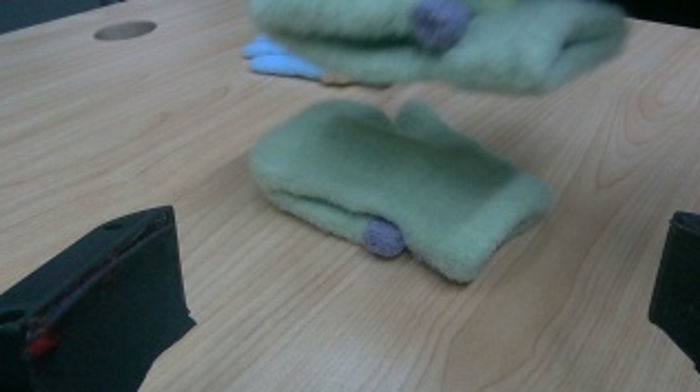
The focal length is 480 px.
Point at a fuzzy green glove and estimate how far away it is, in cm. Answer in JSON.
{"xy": [393, 182], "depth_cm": 18.3}
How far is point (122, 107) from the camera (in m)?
0.29
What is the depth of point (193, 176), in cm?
22.8
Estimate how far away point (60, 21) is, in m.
0.43
